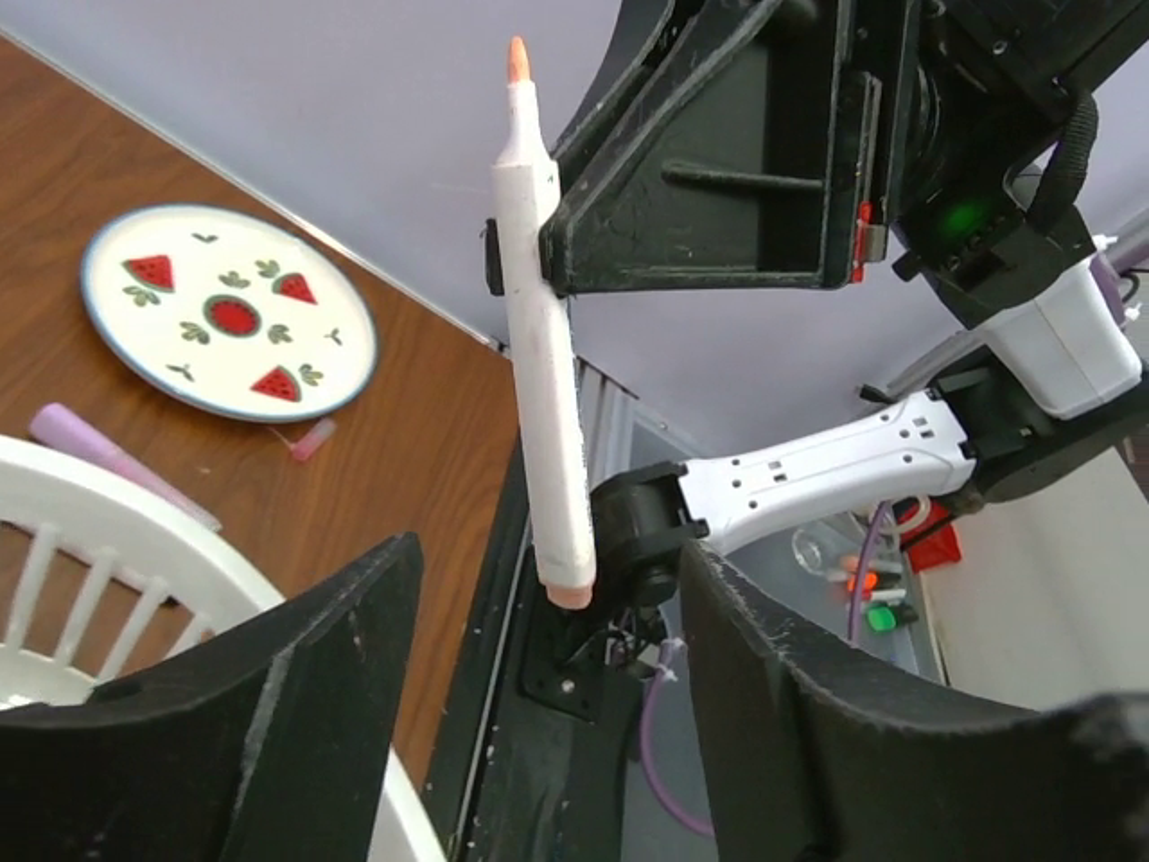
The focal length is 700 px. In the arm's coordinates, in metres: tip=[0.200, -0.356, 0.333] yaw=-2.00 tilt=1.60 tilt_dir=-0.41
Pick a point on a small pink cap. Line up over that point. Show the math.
Small pink cap: pixel (309, 440)
Spot straight below the gripper: (547, 552)
Offset right in the image ≈ -0.021 m
Offset up in the image ≈ 0.269 m
Image right, in the arm's axes = (cos(yaw), sin(yaw)) = (cos(-2.00), sin(-2.00)) = (-0.416, -0.909)
Image up, in the arm's axes = (-sin(yaw), cos(yaw)) = (0.909, -0.416)
Move = offset right × image right + offset up × image up = -0.021 × (-0.416, -0.909) + 0.269 × (0.909, -0.416) = (0.253, -0.093) m
Goal = tip + move = (0.200, -0.356) + (0.253, -0.093) = (0.453, -0.449) m
Distance to move = √(0.253² + (-0.093)²) = 0.270 m
Lined up before the move (within 0.02 m)? 0.270 ≥ 0.02, so no
